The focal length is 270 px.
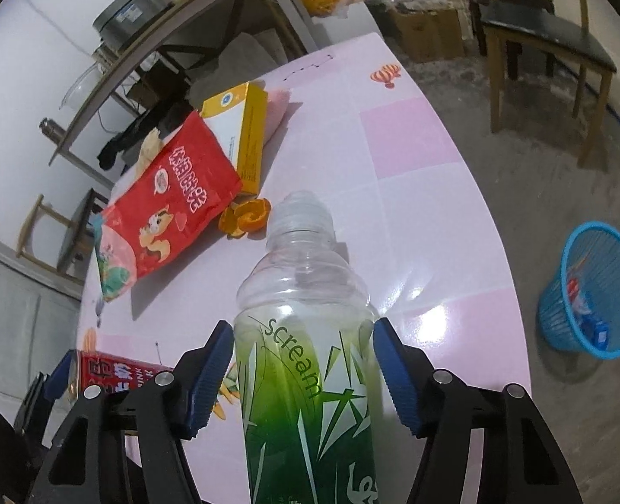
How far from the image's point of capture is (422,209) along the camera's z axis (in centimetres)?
15.6

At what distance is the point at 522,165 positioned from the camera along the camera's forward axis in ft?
1.878

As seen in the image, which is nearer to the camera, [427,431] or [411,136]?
[427,431]

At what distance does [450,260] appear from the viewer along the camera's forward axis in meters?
0.136

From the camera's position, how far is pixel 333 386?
9.9 centimetres

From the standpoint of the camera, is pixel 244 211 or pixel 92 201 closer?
pixel 244 211

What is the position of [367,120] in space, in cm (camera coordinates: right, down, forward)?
(5.1, -11.5, 20.9)

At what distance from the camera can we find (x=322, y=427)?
89mm

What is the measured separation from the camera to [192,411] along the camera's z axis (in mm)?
65

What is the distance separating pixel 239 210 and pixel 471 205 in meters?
0.183

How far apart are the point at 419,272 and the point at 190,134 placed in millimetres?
256

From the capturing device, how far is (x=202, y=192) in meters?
0.234

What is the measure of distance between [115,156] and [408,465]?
1.521 m

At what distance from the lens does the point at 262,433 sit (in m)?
0.088

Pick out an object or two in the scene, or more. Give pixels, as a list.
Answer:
- blue basket [592,291]
- clear plastic bottle [307,365]

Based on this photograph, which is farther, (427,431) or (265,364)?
(265,364)

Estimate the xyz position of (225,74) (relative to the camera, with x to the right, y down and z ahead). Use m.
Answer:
(-0.405, -0.867, 1.034)

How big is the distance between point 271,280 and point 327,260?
2.9 cm
